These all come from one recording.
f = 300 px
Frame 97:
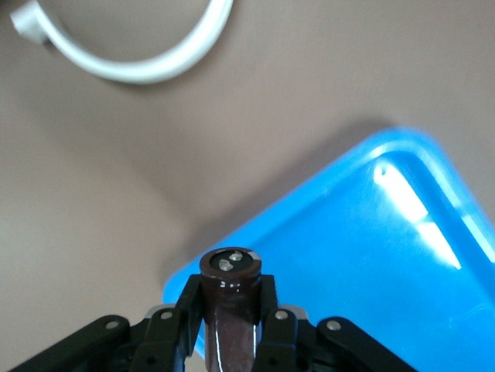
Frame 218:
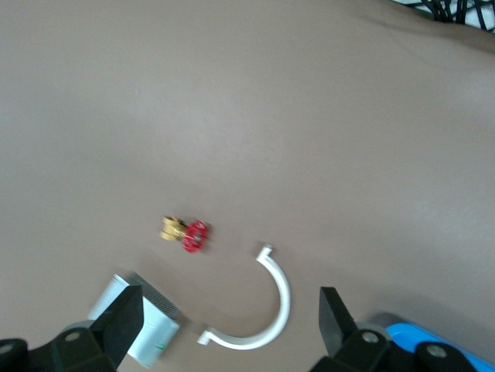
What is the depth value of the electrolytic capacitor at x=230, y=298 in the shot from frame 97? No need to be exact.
5 inches or so.
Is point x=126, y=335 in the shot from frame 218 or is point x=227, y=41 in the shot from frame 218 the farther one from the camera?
Point x=227, y=41 in the shot from frame 218 is farther.
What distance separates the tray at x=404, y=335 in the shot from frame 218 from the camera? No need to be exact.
18 inches or so.
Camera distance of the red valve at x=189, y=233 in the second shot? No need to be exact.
18 inches or so.
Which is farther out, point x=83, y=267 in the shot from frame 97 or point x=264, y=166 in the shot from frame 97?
I think point x=83, y=267 in the shot from frame 97.
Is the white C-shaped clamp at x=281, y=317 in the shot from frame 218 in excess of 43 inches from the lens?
no
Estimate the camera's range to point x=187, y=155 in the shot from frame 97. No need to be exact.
Close to 10 inches.
